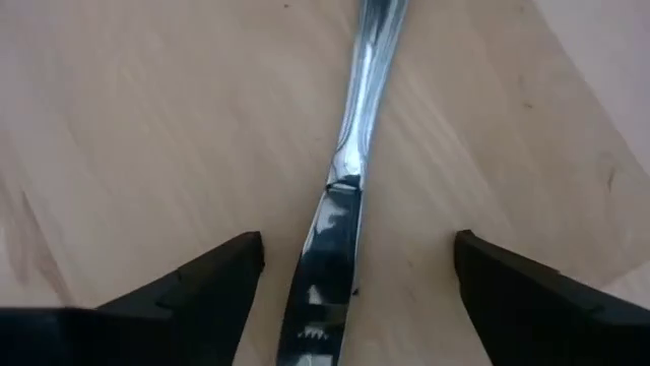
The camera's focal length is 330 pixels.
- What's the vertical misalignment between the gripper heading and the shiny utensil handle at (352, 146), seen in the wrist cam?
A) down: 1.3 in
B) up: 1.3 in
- B)
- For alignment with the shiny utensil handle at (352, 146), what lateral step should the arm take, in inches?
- Left: 0.1 in.
